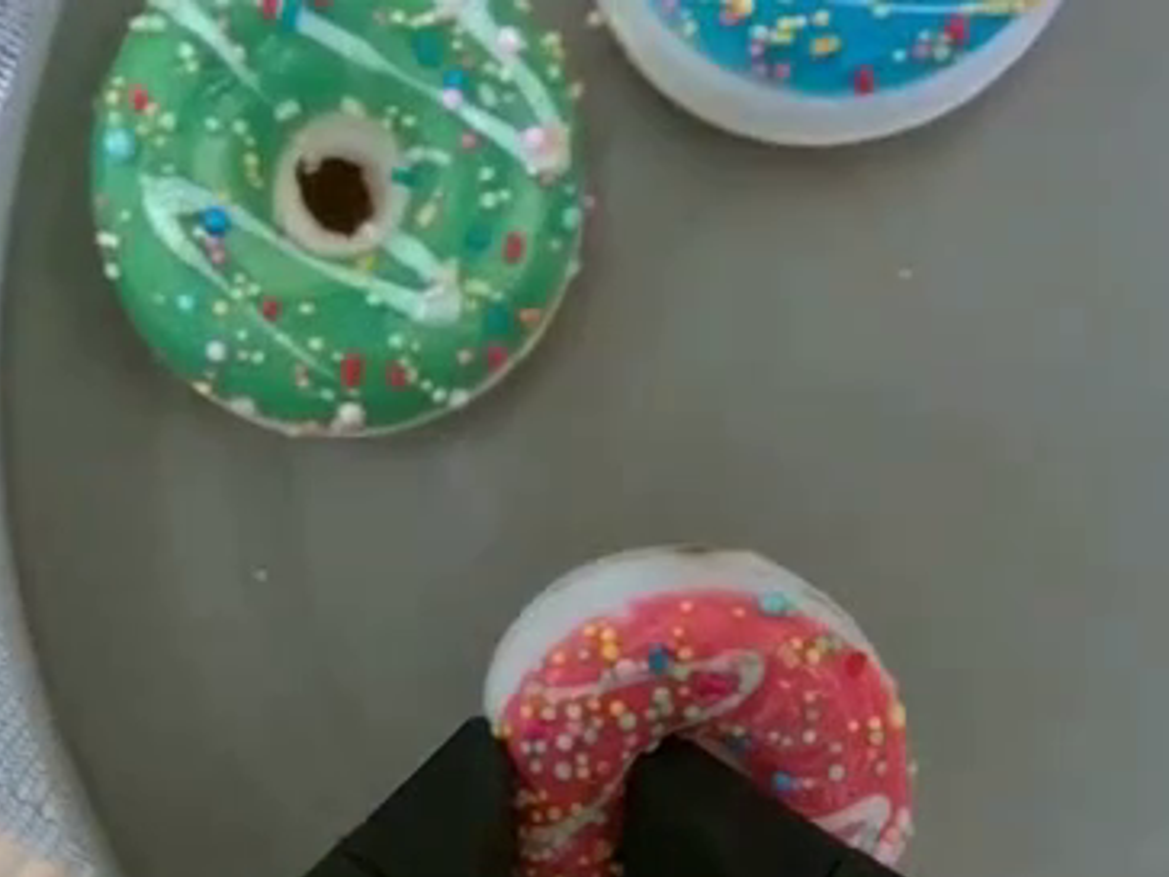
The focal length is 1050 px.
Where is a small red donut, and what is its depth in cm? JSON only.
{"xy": [810, 714], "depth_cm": 9.4}
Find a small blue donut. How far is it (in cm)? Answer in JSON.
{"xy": [830, 49], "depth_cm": 9.5}
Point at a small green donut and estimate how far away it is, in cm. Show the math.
Location: (338, 203)
Endpoints: (97, 218), (579, 218)
Size in the image = 579 - 97 = 482 px
Actual size ~ 4.6 cm
Depth = focal length * actual size / size in the image = 1050 * 4.6 / 482 = 10.0 cm
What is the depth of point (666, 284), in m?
0.114
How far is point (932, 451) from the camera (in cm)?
11.4
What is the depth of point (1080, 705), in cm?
11.6
